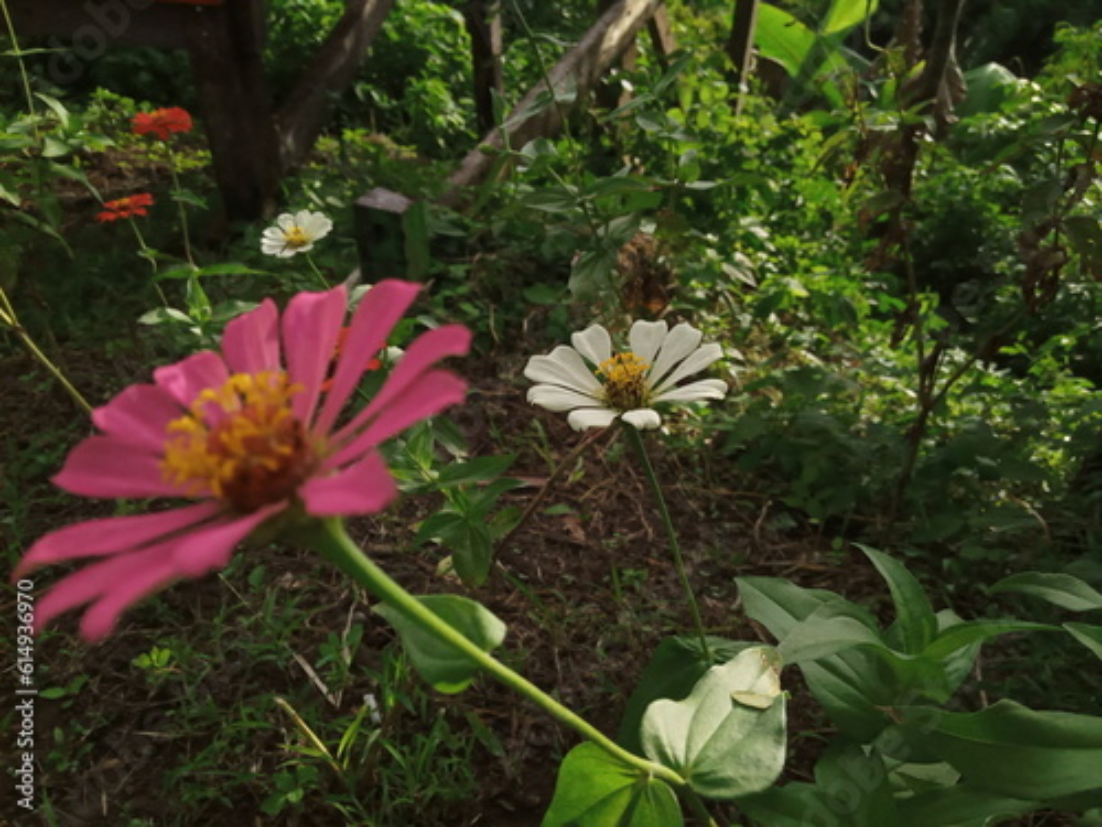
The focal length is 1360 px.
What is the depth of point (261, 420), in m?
0.19
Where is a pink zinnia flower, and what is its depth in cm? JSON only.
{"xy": [243, 444], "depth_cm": 18.8}
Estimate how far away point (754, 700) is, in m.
0.24
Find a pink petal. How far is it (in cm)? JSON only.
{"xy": [111, 534], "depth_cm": 17.9}
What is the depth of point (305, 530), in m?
0.19
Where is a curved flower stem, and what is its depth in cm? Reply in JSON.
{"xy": [472, 651], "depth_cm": 19.3}
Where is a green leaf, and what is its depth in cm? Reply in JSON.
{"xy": [724, 728], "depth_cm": 24.2}
